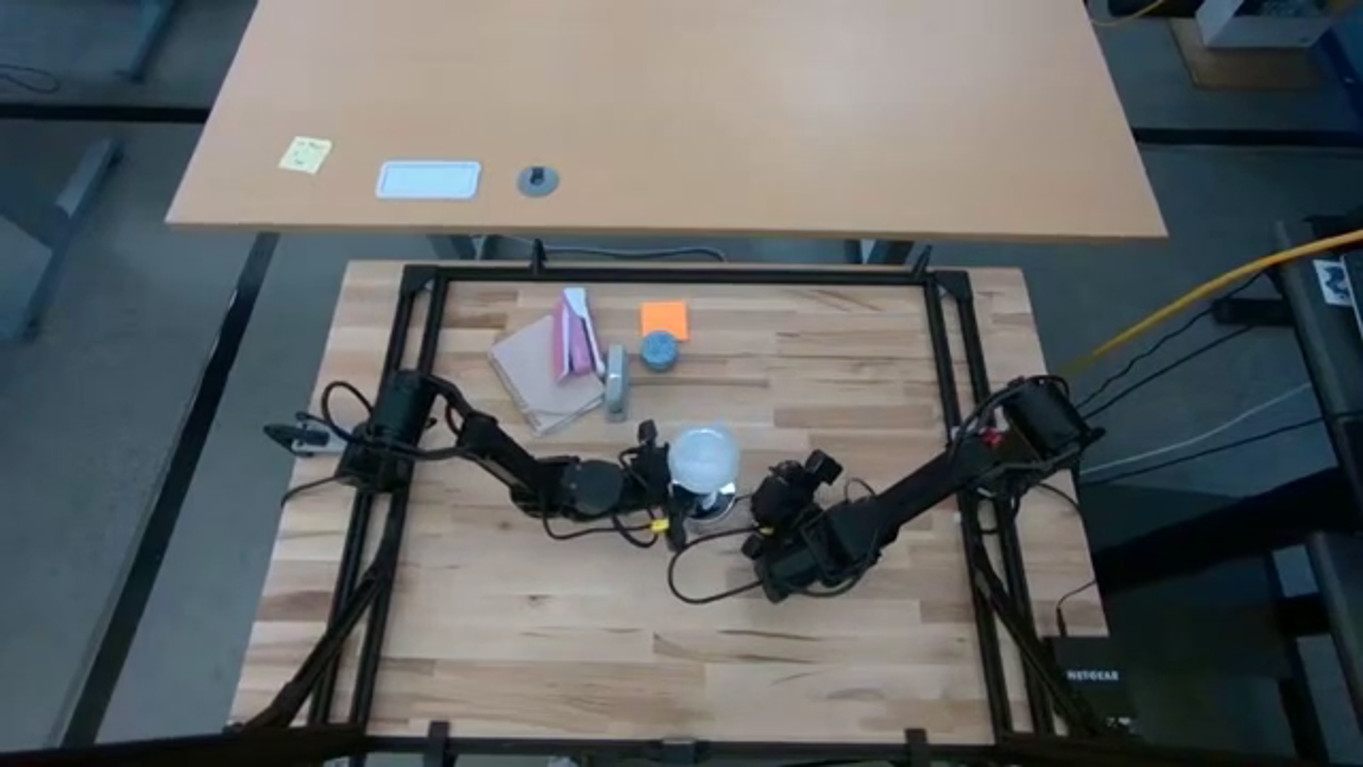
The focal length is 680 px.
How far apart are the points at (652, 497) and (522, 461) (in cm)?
18.0
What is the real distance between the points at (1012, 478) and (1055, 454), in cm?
22.2
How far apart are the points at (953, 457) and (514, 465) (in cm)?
49.3
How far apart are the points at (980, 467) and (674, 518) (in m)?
0.393
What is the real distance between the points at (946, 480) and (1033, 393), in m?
0.123
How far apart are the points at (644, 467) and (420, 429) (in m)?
0.289
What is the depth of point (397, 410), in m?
0.703
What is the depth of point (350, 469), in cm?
89.9
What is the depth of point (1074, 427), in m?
0.664
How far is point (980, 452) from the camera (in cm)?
68.0
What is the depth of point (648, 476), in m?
0.876
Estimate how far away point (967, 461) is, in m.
0.682
